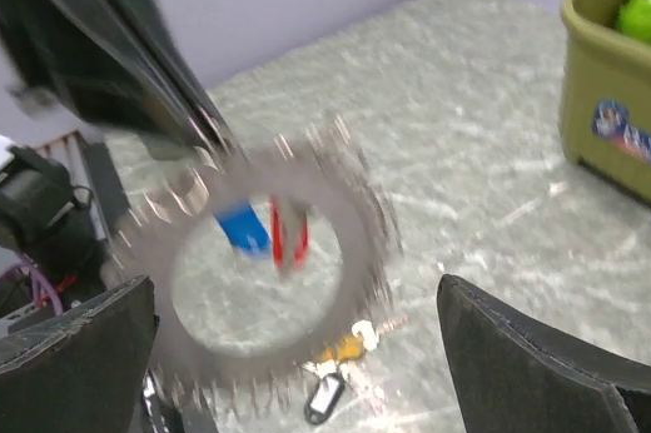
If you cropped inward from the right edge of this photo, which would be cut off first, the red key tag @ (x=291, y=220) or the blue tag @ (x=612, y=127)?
The blue tag

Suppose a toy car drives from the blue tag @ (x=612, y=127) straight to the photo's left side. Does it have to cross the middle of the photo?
Yes

